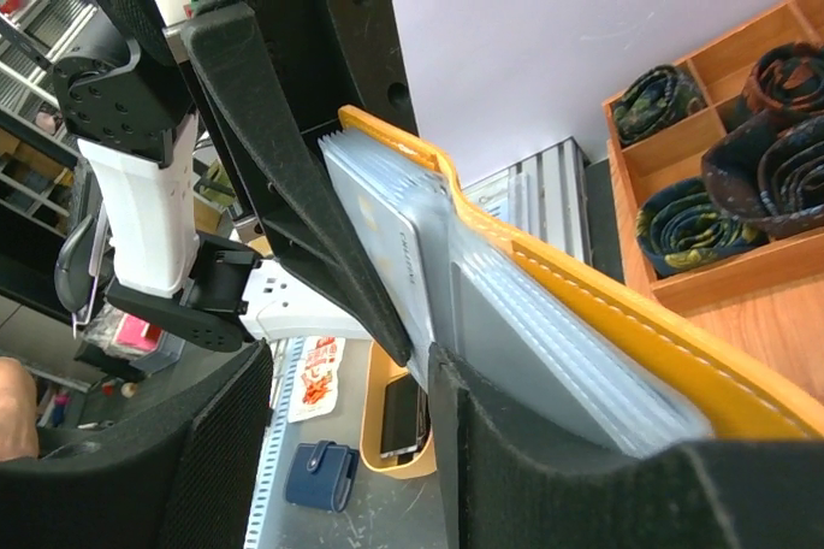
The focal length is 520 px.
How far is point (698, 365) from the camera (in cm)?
7.9
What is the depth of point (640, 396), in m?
0.080
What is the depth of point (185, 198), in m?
0.377
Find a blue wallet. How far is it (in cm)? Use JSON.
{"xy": [325, 464], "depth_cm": 63.1}
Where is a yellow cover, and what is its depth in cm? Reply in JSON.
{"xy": [757, 408], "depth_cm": 7.3}
